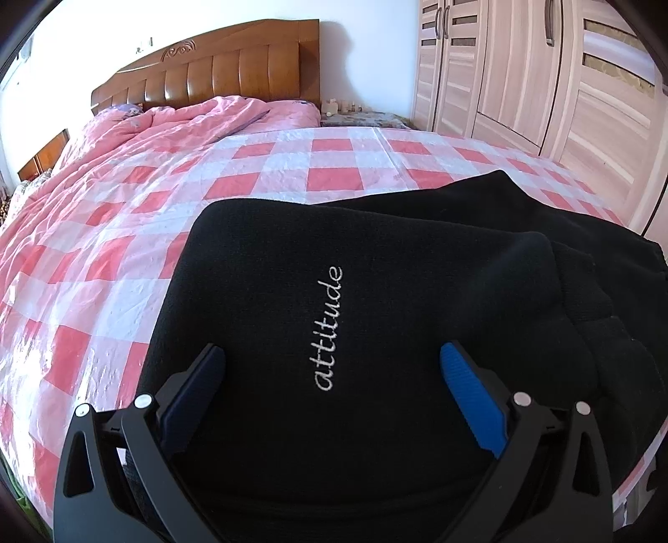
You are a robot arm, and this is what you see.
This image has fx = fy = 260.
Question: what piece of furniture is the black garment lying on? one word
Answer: bed

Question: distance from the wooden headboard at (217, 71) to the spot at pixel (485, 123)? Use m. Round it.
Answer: The estimated distance from the spot at pixel (485, 123) to the wooden headboard at (217, 71) is 1.47m.

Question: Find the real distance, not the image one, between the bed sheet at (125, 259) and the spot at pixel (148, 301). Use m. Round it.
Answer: The distance from the bed sheet at (125, 259) to the spot at pixel (148, 301) is 0.07m.

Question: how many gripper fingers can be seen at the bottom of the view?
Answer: two fingers

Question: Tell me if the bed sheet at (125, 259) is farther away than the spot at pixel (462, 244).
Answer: yes

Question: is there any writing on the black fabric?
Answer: yes, there is

